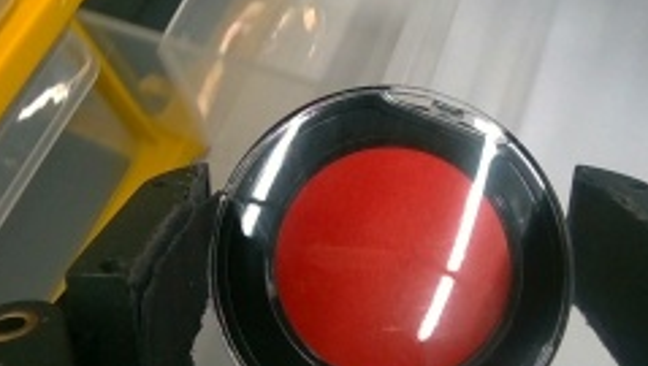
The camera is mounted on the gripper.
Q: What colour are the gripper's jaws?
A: Black.
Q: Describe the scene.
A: A round, glossy container sits between two black gripper jaws, with bright streaks of light reflecting off its top. Behind it are a yellow structure and clear plastic pieces, over a pale grey surface. The background is somewhat blurry.
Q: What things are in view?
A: A round container, black gripper jaws, a yellow frame and some clear plastic can be seen.
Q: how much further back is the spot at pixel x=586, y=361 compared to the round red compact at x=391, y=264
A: 0.143m
